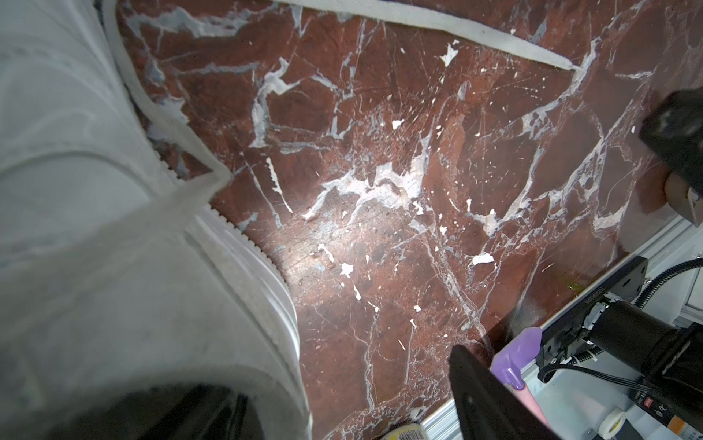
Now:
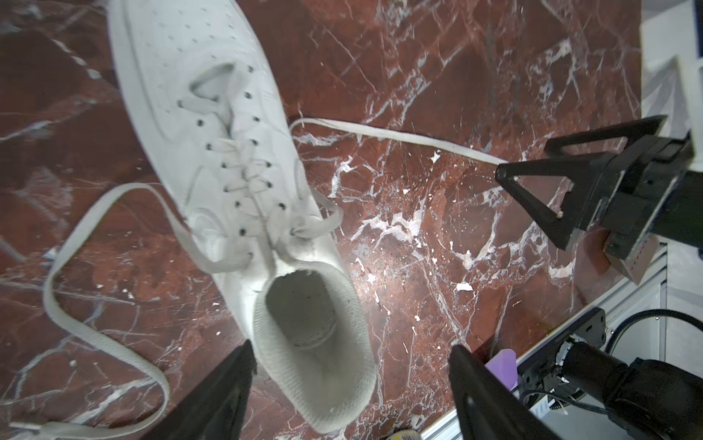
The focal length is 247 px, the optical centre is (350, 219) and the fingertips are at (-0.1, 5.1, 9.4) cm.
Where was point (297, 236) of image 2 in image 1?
out of view
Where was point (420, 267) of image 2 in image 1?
[421, 242]
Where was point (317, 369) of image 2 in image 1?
out of view
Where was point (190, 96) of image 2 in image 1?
out of view
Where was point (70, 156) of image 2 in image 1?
out of view
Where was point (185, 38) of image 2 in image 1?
out of view
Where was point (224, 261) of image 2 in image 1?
out of view
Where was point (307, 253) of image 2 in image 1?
out of view
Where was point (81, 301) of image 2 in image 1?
out of view
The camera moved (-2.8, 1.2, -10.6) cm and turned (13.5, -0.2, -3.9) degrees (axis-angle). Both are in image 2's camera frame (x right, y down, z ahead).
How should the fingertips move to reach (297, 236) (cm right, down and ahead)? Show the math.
In image 1: out of view, so can't triangulate
Estimated depth ≈ 12.9 cm
Right of the camera = (x - centre x) * depth / focal length = (297 - 350) * 12.9 / 247 = -2.8 cm
Down from the camera = (y - centre y) * depth / focal length = (236 - 219) * 12.9 / 247 = 0.9 cm
From the fingertips = (right, down, depth) - fingertips = (-2.8, 0.9, 12.9) - (-0.1, 5.1, 9.4) = (-2.7, -4.2, 3.5) cm
Between the fingers? no
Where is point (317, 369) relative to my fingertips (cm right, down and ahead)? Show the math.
In image 1: out of view, so can't triangulate
Estimated depth ≈ 16.9 cm
Right of the camera ≈ -2.2 cm
Down from the camera ≈ 9.6 cm
From the fingertips = (right, down, depth) - fingertips = (-2.2, 9.6, 16.9) - (-0.1, 5.1, 9.4) = (-2.1, 4.5, 7.5) cm
Between the fingers? no
